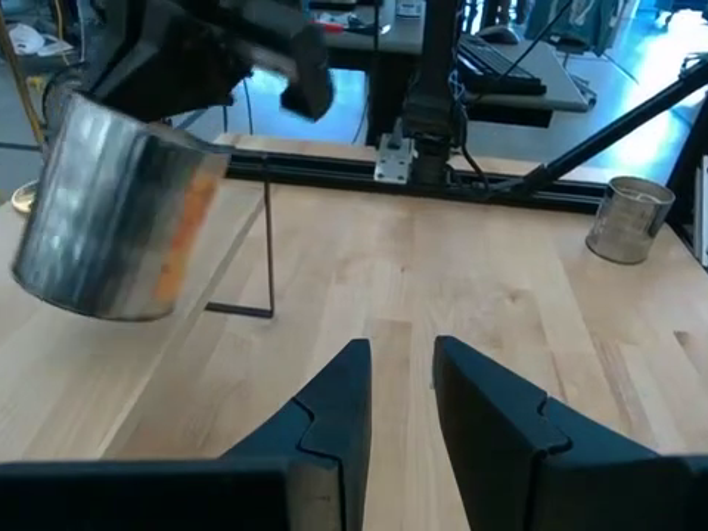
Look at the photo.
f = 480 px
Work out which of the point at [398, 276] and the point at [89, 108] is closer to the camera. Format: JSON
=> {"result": "point at [89, 108]"}
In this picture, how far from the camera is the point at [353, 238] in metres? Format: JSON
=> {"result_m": 0.636}
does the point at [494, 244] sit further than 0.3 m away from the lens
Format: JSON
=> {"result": true}
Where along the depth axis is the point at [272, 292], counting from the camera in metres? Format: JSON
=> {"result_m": 0.514}
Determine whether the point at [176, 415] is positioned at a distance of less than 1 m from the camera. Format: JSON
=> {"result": true}
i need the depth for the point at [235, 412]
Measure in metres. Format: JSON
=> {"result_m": 0.408}
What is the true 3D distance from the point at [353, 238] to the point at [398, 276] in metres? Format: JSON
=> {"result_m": 0.096}
